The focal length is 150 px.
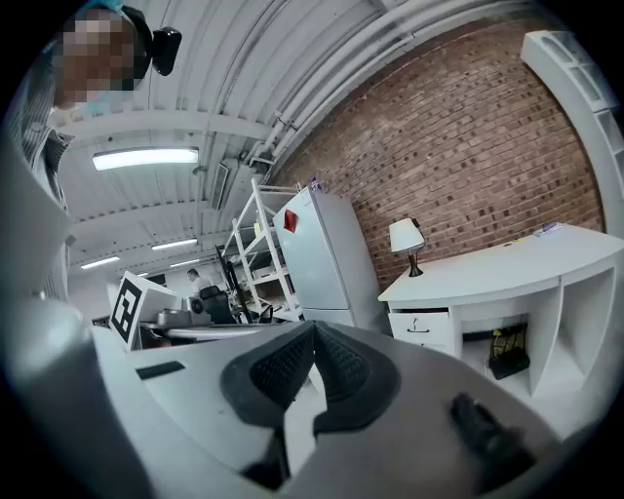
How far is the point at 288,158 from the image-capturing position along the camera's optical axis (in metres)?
2.016

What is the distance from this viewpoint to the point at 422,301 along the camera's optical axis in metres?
0.610

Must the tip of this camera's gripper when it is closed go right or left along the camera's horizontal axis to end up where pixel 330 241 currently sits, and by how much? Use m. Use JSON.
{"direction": "right", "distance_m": 0.117}

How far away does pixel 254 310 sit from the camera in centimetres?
221.6

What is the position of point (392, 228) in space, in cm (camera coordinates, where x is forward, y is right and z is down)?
(88.9, 51.3, -12.8)

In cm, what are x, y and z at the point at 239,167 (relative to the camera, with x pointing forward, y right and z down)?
(192.4, -112.4, -122.7)

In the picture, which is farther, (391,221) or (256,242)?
(256,242)

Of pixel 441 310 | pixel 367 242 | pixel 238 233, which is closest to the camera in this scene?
pixel 441 310

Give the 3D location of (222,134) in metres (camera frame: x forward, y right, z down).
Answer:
(1.524, -1.241, -1.547)

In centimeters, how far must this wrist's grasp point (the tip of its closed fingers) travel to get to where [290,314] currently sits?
144.2

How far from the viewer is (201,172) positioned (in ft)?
5.007

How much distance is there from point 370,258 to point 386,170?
0.839 meters

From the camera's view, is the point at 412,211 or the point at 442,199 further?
the point at 412,211

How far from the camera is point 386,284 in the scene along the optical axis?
4.319 feet

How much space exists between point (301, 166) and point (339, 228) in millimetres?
1264

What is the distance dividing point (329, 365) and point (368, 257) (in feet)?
4.309

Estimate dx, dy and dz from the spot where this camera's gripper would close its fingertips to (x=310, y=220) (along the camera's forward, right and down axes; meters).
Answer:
(0.898, -0.015, -0.243)

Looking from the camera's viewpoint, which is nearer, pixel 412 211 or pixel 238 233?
pixel 412 211

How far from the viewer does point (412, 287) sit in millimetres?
702

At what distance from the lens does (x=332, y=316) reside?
101.5cm

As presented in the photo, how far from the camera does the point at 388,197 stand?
1172mm

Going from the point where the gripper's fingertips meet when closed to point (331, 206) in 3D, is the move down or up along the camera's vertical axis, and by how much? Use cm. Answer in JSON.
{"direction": "up", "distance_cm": 38.4}

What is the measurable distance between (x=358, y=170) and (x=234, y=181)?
6.390 feet

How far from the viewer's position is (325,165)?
158.4cm

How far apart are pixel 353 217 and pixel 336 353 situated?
4.402 ft

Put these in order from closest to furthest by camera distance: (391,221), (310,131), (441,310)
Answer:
1. (441,310)
2. (391,221)
3. (310,131)

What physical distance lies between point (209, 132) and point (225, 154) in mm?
528
